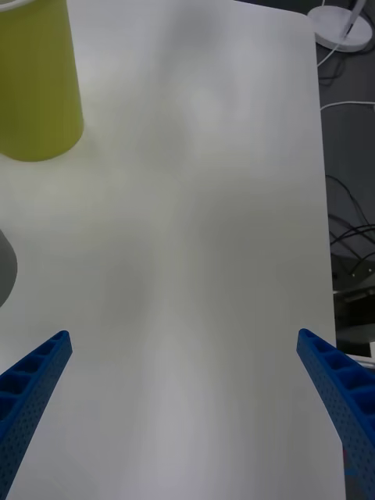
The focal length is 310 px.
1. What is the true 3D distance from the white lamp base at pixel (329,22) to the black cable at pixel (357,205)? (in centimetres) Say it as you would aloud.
One hundred forty-five centimetres.
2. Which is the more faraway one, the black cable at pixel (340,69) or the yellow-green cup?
The black cable.
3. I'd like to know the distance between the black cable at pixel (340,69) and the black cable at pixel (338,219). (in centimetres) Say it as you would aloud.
One hundred sixteen centimetres.
